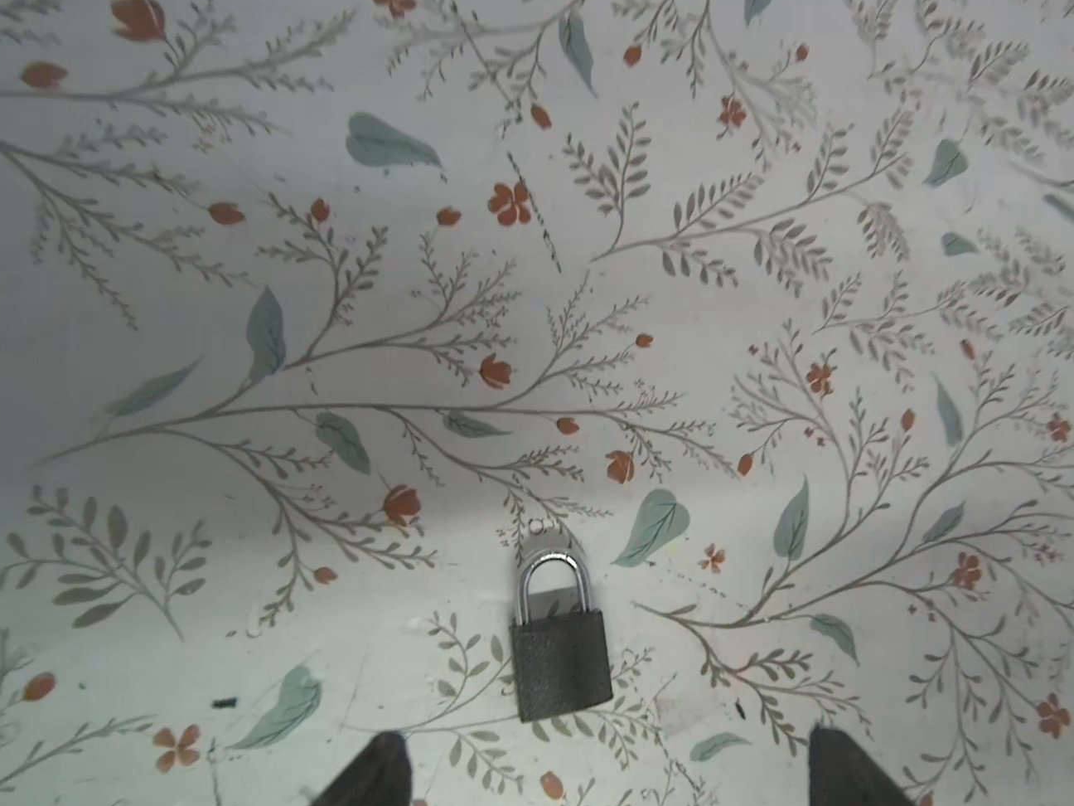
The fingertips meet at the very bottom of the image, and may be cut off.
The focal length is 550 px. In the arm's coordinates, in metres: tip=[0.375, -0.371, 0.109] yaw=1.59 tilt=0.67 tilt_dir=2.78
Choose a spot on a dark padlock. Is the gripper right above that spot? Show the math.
Dark padlock: pixel (560, 654)
Spot straight below the gripper: (531, 654)
Offset right in the picture ~ 0.010 m
Offset up in the picture ~ 0.000 m
Picture right, in the arm's axes = (cos(yaw), sin(yaw)) = (cos(1.59), sin(1.59)) = (-0.019, 1.000)
Picture up, in the arm's axes = (-sin(yaw), cos(yaw)) = (-1.000, -0.019)
Move = offset right * picture right + offset up * picture up = 0.010 * (-0.019, 1.000) + 0.000 * (-1.000, -0.019) = (0.000, 0.010) m
Goal = tip + move = (0.375, -0.371) + (0.000, 0.010) = (0.375, -0.361) m
Length of the move = sqrt(0.000**2 + 0.010**2) = 0.010 m
Lined up (within 0.02 m)? 0.010 < 0.02, so yes
